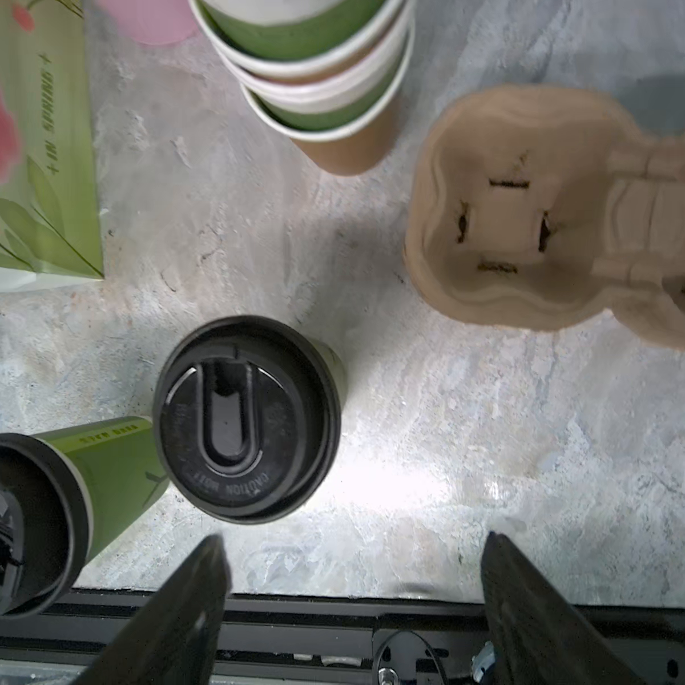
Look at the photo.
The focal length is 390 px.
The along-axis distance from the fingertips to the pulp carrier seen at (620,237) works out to 115 millimetres.
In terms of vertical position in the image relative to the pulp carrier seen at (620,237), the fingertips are further down.
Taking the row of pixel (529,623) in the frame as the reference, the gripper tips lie above it.
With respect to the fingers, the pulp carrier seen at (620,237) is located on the right.
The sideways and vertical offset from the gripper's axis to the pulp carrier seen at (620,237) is 125 millimetres right and 46 millimetres up.
